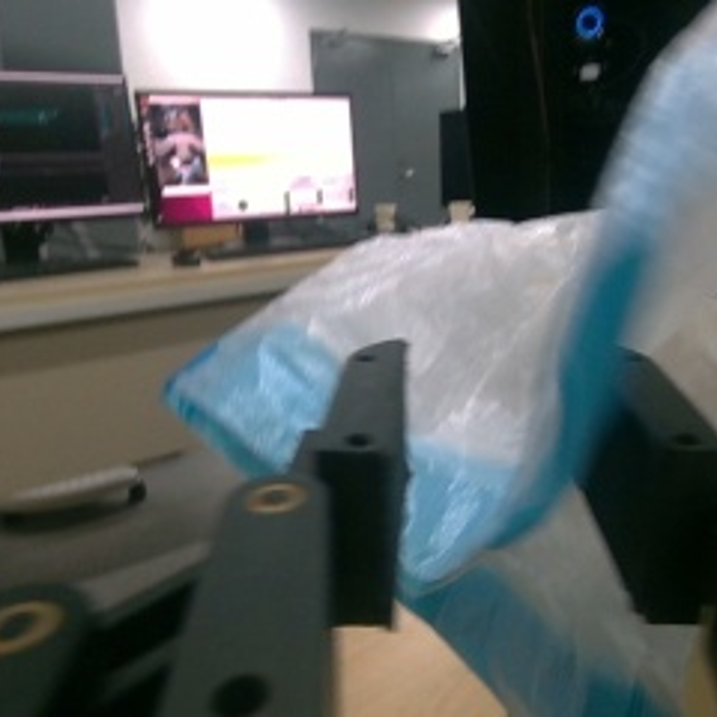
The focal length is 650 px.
Not the length, the width: how wide is the monitor at column 249, row 153? I need it in m. Answer: 0.33m
How far from the camera would you say the monitor at column 249, row 153 is? I need it in m. Answer: 1.78m
Measure the monitor at column 249, row 153 for me, longest side. I need it in m. Answer: 0.57m
